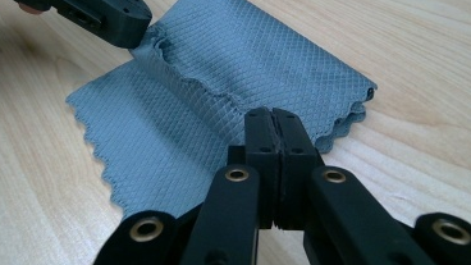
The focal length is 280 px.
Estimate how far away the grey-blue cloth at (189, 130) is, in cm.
13.4
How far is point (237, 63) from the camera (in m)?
0.134
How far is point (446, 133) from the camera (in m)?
0.141
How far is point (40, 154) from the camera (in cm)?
14.5
